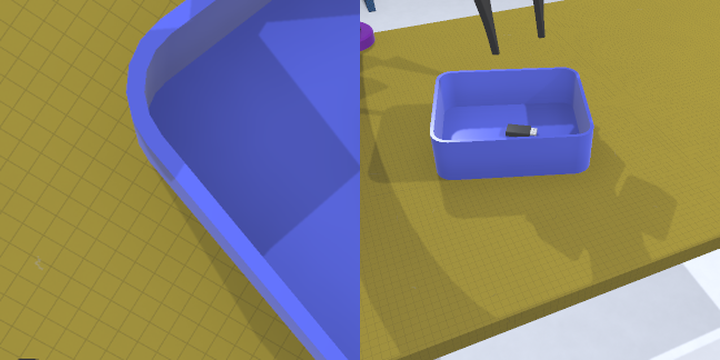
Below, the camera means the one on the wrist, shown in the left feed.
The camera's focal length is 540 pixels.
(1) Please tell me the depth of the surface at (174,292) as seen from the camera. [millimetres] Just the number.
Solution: 202
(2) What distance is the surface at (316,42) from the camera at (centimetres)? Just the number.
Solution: 20.4
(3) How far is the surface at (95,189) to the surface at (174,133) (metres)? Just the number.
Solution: 0.035
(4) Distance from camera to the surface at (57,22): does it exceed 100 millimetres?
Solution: yes
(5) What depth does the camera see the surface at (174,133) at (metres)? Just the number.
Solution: 0.201
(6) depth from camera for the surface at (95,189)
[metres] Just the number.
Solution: 0.202
